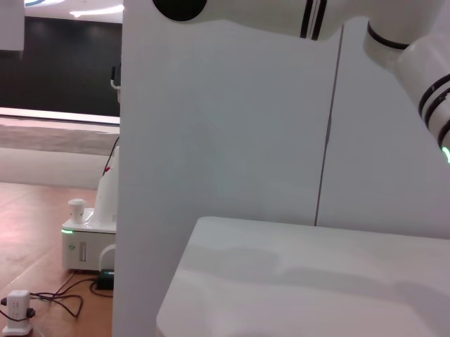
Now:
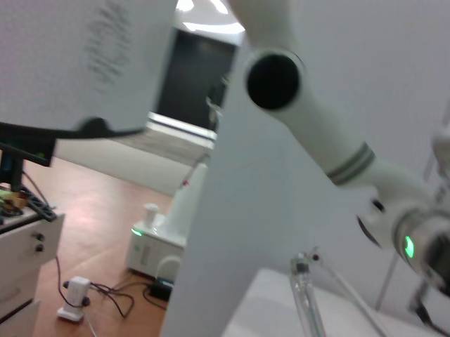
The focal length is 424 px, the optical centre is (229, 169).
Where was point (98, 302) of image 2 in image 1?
[44, 310]
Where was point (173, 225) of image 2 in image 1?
[104, 213]
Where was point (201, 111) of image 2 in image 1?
[108, 99]
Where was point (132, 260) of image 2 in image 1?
[70, 260]
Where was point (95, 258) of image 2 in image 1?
[30, 268]
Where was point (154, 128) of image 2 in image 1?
[61, 126]
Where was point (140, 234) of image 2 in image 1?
[72, 231]
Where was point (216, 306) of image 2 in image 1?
[163, 268]
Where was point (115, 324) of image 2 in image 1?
[68, 326]
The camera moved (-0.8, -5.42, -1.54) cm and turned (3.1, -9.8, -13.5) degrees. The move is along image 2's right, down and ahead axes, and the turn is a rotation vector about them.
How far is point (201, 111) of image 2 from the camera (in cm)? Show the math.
Same point in image 1: (108, 99)
Lens distortion: small
Without the rotation = (108, 99) rotated by (-3.1, 9.8, 13.5) degrees = (200, 107)
Shift in y = 107 - 111 = -4 px, too small to triangulate
Depth ≈ 537.8 cm
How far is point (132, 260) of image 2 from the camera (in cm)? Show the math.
Same point in image 1: (70, 260)
Lens distortion: small
Without the rotation = (70, 260) rotated by (-3.1, 9.8, 13.5) degrees = (128, 249)
Shift in y = 249 - 260 = -11 px
Pixels from centre = 249 - 169 = 80 px
Depth = (focal length * move down - pixels from centre * move ahead) / shift = (424 * (-5.42) - 80 * (-1.54)) / (-11) = (-2298.08 - (-123.2)) / (-11) = -2174.88 / (-11) = 197.7 cm
